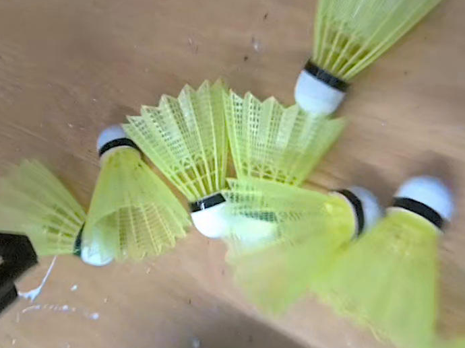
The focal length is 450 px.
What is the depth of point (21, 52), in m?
0.35
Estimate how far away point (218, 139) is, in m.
0.24
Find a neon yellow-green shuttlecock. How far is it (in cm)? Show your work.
Position in the image: (137, 221)
Opposite edges: (85, 228), (155, 175)
Size in the image = sqrt((155 - 85)**2 + (228 - 175)**2) = 88 px
True size ~ 5.6 cm
Distance from the camera = focal length * true size / size in the image = 450 * 5.6 / 88 = 28.6 cm
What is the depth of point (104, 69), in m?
0.32
